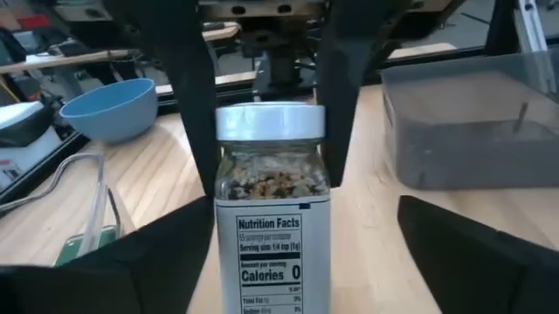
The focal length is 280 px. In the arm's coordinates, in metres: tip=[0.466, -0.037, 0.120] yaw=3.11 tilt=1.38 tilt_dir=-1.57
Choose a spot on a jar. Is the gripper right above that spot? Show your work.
Jar: pixel (271, 218)
Where the gripper would land: (307, 208)
Offset right in the picture ~ -0.013 m
Offset up in the picture ~ -0.013 m
Picture right, in the arm's axes = (cos(yaw), sin(yaw)) = (cos(3.11), sin(3.11)) = (-1.000, 0.032)
Picture up, in the arm's axes = (-sin(yaw), cos(yaw)) = (-0.032, -1.000)
Move = offset right * picture right + offset up * picture up = -0.013 * (-1.000, 0.032) + (-0.013) * (-0.032, -1.000) = (0.013, 0.013) m
Target = tip + move = (0.466, -0.037) + (0.013, 0.013) = (0.479, -0.024) m
Distance to move = sqrt(0.013**2 + 0.013**2) = 0.018 m
Lined up (within 0.02 m)? 0.018 < 0.02, so yes
